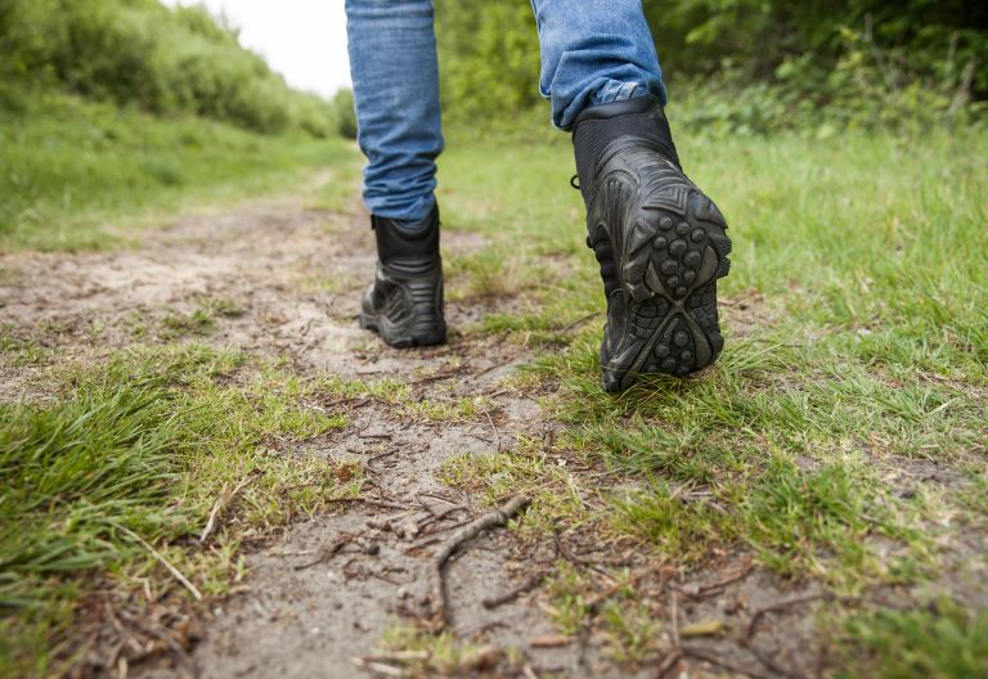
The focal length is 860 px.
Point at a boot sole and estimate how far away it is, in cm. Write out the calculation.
Location: (672, 282)
Edges: (659, 372), (685, 179)
Apparent size = √((685 - 659)² + (372 - 179)²) = 195 px
True size ≈ 18.6 cm
Depth = focal length × true size / apparent size = 860 × 18.6 / 195 = 82.0 cm
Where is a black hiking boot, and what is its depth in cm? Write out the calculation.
Location: (650, 244)
Edges: (624, 100), (673, 373)
Apparent size = √((673 - 624)² + (373 - 100)²) = 277 px
True size ≈ 27.4 cm
Depth = focal length × true size / apparent size = 860 × 27.4 / 277 = 85.1 cm
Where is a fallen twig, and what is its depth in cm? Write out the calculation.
Location: (459, 542)
Edges: (432, 619), (515, 495)
Apparent size = √((515 - 432)² + (619 - 495)²) = 149 px
True size ≈ 13.0 cm
Depth = focal length × true size / apparent size = 860 × 13.0 / 149 = 75.0 cm
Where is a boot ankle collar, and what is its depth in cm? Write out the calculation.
Location: (620, 108)
Edges: (576, 116), (661, 102)
Apparent size = √((661 - 576)² + (116 - 102)²) = 86 px
True size ≈ 8.8 cm
Depth = focal length × true size / apparent size = 860 × 8.8 / 86 = 88.0 cm
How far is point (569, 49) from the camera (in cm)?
89.5
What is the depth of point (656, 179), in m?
0.81
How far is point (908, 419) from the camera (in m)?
0.85
